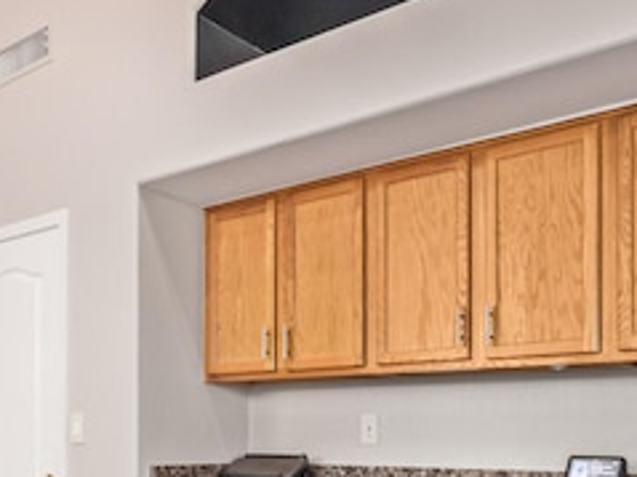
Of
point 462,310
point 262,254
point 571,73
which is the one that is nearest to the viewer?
point 571,73

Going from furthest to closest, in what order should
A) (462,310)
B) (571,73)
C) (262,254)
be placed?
(262,254), (462,310), (571,73)

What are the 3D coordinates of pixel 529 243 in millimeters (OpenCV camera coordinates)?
(731, 32, 3093)

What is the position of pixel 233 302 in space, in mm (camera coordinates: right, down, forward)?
(-390, 297, 3867)

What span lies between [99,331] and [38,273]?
581 millimetres

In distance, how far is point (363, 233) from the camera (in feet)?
11.5

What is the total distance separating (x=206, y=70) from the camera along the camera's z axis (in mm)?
3663

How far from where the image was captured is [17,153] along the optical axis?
14.3 feet

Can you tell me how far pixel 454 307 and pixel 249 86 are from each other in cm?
114

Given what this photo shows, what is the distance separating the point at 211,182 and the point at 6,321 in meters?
1.43

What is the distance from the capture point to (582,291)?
9.72 feet

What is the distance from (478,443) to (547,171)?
3.57 feet

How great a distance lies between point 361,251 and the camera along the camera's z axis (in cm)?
350

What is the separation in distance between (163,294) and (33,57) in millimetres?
1495

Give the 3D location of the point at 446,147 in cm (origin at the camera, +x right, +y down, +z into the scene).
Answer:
(47, -32, 333)

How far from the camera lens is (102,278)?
383cm

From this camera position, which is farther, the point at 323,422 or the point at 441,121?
the point at 323,422

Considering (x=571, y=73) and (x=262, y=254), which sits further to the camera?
(x=262, y=254)

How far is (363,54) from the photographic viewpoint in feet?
10.1

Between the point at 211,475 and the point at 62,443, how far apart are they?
73 cm

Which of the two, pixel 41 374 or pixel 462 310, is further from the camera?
pixel 41 374

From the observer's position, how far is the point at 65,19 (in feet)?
14.0

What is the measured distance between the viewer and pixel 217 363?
3.87 m
